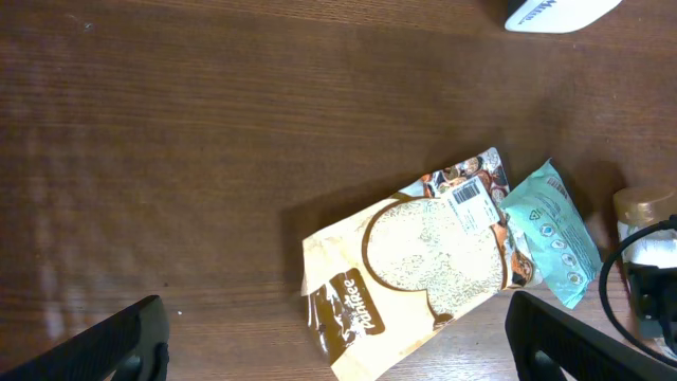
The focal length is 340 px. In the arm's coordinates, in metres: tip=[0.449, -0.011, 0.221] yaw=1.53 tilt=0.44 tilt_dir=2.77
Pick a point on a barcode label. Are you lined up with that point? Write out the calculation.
Barcode label: at (469, 191)
Where the gripper would land: (300, 217)
Gap right in the image ≈ 0.161 m
Gap up in the image ≈ 0.027 m
Image right, in the arm's axes = (cos(yaw), sin(yaw)) = (cos(1.53), sin(1.53)) = (0.041, 0.999)
Image up, in the arm's axes = (-sin(yaw), cos(yaw)) = (-0.999, 0.041)
Move = gap right × image right + gap up × image up = 0.161 × (0.041, 0.999) + 0.027 × (-0.999, 0.041) = (-0.020, 0.162) m
New position = tip + move = (0.449, -0.011) + (-0.020, 0.162) = (0.429, 0.151) m
Distance to move = √((-0.020)² + 0.162²) = 0.163 m
Lined up (within 0.02 m)? 0.163 ≥ 0.02, so no
